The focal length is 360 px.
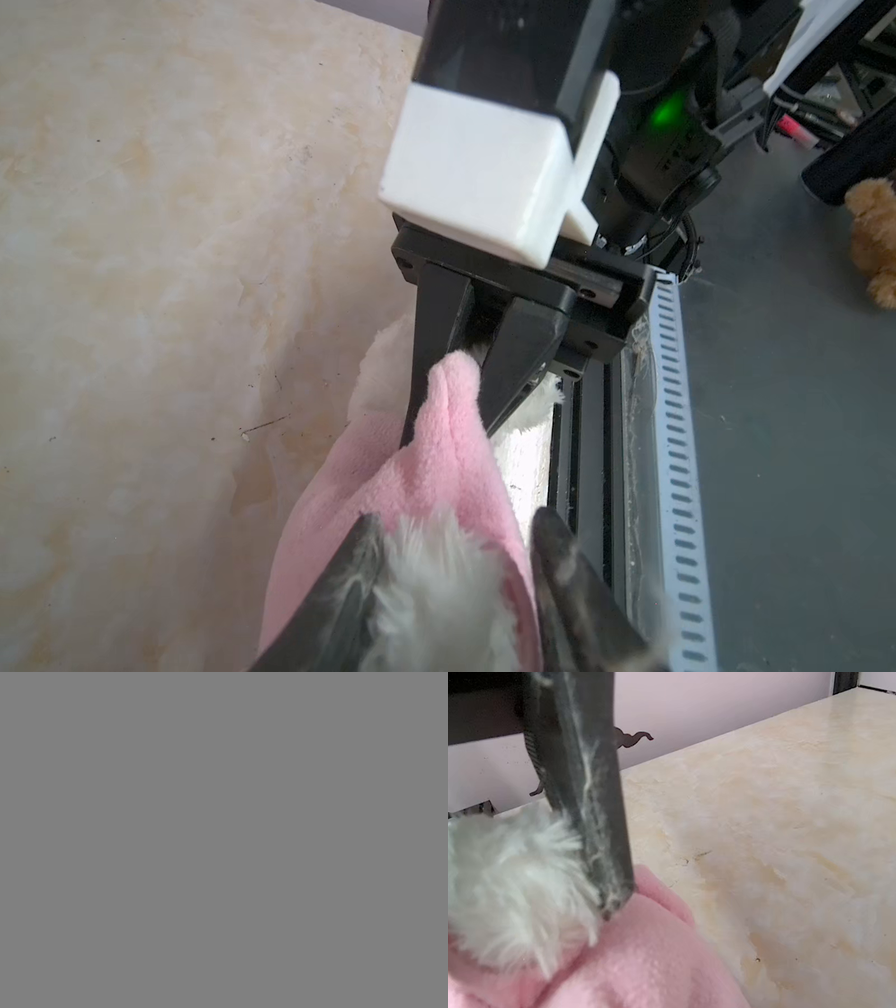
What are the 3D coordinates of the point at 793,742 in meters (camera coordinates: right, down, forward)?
(0.182, -0.141, 0.619)

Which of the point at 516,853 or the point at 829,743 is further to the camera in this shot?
the point at 829,743

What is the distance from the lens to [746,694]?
0.753m

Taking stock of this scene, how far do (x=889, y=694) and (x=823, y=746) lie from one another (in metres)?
0.209

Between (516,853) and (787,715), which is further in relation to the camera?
(787,715)

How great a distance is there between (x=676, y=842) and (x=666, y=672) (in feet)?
1.189

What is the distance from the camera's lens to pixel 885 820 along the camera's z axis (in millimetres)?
423

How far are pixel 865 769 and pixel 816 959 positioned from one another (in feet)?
1.006

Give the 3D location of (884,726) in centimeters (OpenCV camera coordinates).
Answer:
(30.4, -15.2, 60.6)

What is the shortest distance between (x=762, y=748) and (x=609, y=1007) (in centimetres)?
59.0

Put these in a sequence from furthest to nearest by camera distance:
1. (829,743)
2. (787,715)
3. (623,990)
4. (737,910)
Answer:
(787,715) → (829,743) → (737,910) → (623,990)

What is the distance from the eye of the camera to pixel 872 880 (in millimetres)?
355

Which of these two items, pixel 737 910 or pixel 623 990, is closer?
pixel 623 990

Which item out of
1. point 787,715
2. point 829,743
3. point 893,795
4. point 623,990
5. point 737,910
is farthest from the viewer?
point 787,715

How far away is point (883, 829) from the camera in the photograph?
16.22 inches

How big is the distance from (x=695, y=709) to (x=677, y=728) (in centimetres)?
4.5

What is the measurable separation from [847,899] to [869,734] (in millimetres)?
344

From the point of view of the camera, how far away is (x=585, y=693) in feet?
0.215

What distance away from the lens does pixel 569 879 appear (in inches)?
2.86

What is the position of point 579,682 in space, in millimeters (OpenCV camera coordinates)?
(-17, -26, 65)

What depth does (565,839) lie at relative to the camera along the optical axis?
0.078m

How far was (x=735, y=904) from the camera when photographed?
35.1cm

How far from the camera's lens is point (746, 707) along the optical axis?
764 mm
